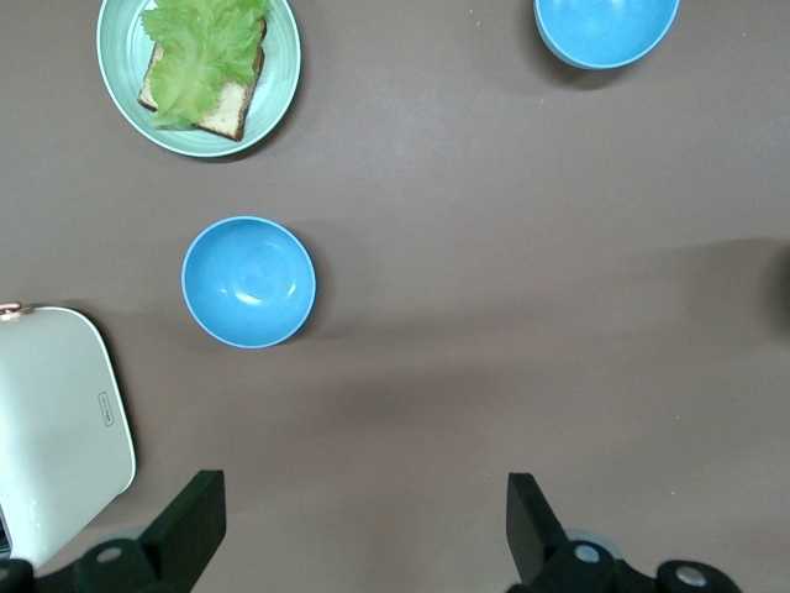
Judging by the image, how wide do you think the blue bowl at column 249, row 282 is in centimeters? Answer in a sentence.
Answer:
From the image, the width of the blue bowl at column 249, row 282 is estimated at 13.3 centimeters.
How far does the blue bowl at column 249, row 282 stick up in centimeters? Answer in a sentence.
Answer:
The blue bowl at column 249, row 282 stands 4.9 centimeters high.
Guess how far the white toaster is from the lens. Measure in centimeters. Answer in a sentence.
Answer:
Measured from the camera, the white toaster is 45.2 centimeters away.
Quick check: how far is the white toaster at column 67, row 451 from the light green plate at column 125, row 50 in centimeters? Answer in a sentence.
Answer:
The distance separating the white toaster at column 67, row 451 and the light green plate at column 125, row 50 is roughly 40.0 centimeters.
